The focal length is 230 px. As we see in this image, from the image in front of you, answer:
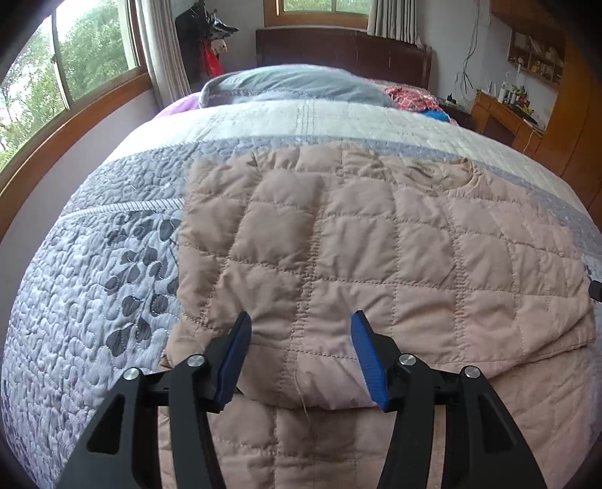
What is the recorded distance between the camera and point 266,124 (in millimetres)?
346

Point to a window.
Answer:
(75, 75)

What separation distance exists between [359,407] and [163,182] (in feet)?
1.03

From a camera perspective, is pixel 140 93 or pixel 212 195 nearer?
pixel 212 195

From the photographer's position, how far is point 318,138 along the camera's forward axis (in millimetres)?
301

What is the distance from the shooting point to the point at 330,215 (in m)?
0.16

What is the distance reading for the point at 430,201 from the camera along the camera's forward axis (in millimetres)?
175

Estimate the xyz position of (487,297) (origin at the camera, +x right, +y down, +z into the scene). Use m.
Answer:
(0.127, 0.029, 0.117)

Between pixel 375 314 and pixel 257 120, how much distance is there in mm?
381

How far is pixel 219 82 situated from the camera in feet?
1.99

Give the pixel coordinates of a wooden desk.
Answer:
(500, 116)

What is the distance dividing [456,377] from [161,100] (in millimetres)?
1863

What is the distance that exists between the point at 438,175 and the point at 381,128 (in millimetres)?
158

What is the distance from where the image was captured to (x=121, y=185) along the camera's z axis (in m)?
0.26

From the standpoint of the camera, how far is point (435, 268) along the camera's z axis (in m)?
0.13

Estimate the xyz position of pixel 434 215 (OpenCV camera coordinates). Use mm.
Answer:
(108, -33, 161)

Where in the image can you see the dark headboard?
(338, 49)

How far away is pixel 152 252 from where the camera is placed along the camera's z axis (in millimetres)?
189

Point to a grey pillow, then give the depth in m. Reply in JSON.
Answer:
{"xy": [294, 85], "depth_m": 0.599}

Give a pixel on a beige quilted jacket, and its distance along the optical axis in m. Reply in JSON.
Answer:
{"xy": [376, 245], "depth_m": 0.145}

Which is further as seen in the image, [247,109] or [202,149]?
[247,109]

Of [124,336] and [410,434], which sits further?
[124,336]
